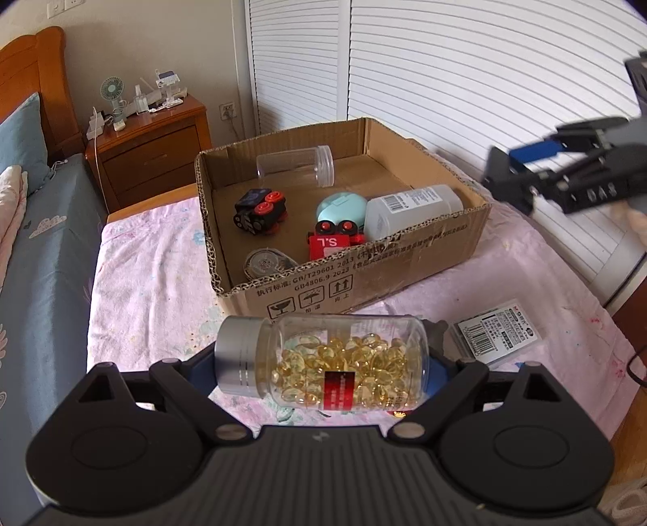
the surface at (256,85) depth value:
1.241 meters
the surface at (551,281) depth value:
0.279 meters
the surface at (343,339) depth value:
0.121 meters
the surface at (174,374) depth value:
0.084 meters
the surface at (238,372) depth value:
0.113 meters
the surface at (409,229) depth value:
0.221 meters
